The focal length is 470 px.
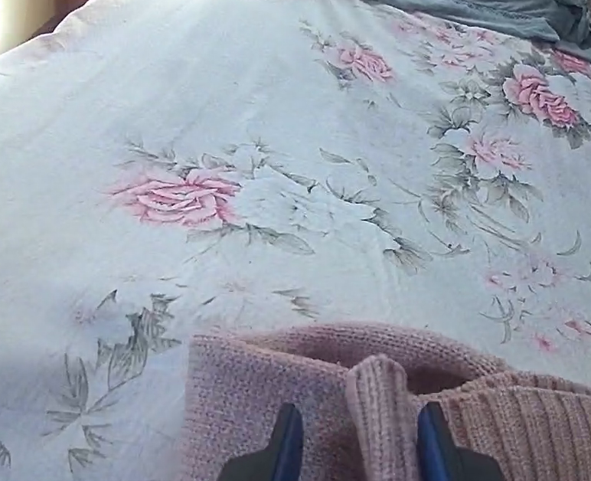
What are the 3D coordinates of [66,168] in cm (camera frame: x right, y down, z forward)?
(-19.1, -6.4, 36.0)

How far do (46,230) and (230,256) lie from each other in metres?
0.132

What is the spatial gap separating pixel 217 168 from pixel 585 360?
0.377 meters

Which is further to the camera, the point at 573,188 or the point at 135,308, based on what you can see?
the point at 573,188

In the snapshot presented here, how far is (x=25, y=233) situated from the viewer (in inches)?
11.04

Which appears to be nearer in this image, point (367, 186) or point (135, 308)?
point (135, 308)

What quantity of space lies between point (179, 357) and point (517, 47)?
0.860 meters

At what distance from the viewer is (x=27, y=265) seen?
25.0cm

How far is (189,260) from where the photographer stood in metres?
0.283

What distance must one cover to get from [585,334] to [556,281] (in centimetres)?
7.2

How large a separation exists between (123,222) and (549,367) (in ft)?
1.166

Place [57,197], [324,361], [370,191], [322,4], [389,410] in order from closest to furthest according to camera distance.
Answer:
[389,410], [324,361], [57,197], [370,191], [322,4]

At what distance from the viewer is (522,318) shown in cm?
38.8

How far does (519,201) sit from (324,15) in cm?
41.3

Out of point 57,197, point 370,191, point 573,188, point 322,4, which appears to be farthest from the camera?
point 322,4

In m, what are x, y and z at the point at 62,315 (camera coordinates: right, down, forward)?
(-0.121, 0.034, 0.220)

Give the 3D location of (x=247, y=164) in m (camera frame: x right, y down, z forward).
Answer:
(-0.043, -0.068, 0.419)

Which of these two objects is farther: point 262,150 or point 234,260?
point 262,150

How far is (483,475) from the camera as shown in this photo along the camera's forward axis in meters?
0.081

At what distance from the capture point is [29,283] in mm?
235

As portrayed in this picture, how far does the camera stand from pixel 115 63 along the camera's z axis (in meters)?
0.500

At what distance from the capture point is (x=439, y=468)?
0.085 m

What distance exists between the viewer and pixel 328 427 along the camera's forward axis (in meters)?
0.134
